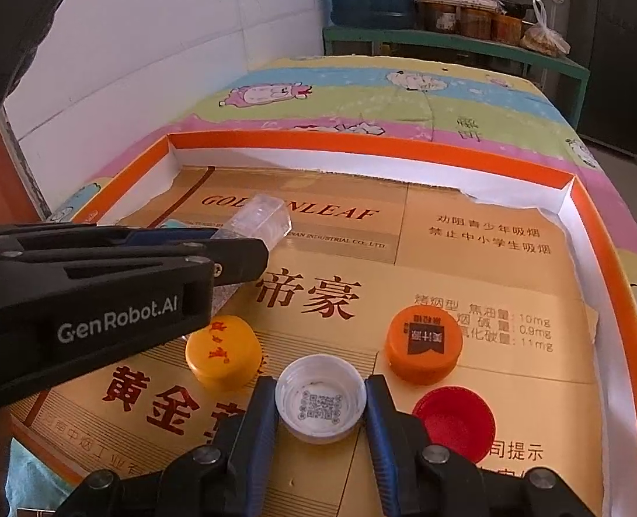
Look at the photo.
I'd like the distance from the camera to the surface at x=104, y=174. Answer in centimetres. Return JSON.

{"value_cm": 29.8}

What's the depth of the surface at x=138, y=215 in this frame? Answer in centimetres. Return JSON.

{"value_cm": 22.2}

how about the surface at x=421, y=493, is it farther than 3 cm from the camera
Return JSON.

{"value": true}

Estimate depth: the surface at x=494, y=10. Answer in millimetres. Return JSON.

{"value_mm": 778}

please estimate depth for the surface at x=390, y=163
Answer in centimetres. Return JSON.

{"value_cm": 22.5}

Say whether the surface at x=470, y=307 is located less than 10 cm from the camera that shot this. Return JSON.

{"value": false}

